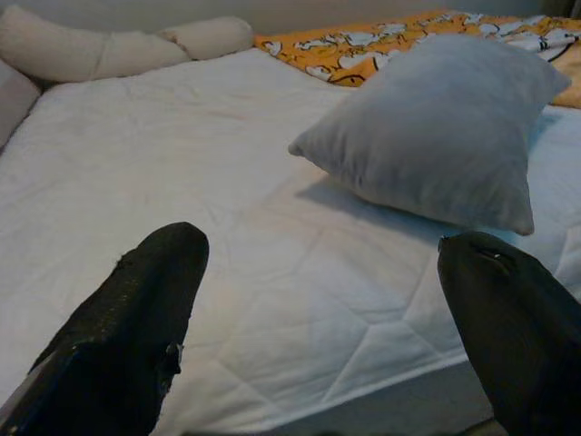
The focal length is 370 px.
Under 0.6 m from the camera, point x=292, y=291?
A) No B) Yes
B)

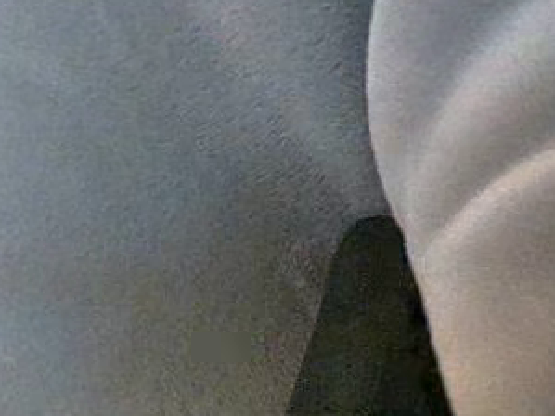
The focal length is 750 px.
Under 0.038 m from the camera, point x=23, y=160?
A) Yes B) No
B)

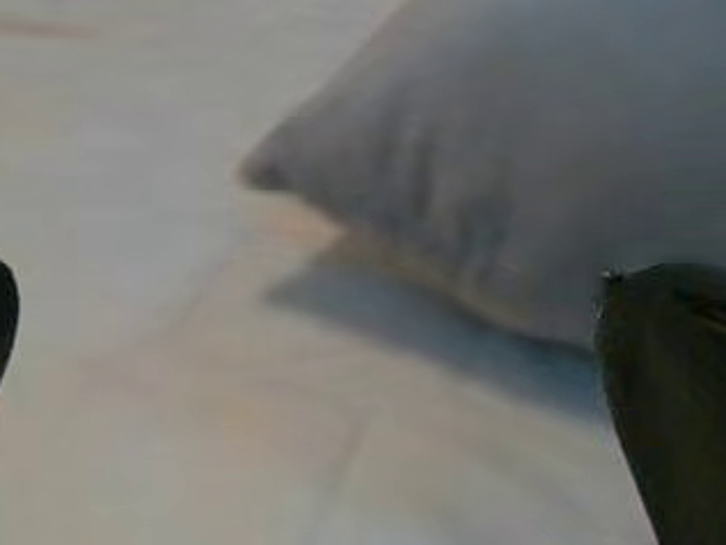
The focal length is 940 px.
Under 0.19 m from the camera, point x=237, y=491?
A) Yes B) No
B)

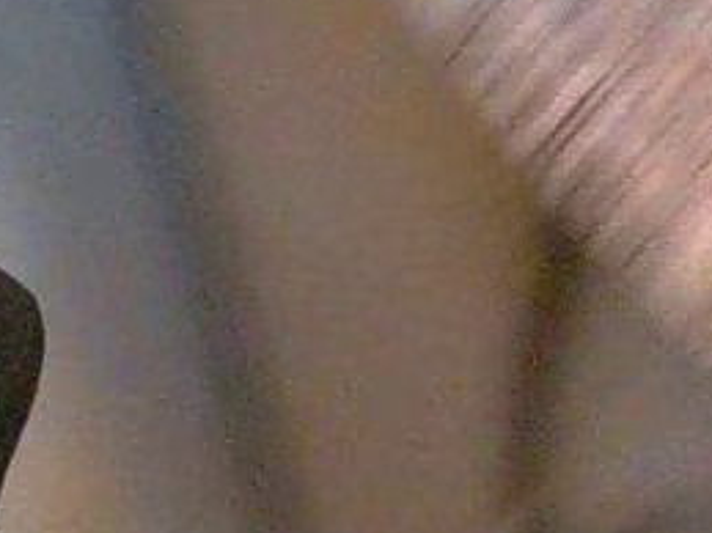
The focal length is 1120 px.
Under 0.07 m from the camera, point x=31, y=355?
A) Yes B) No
B)

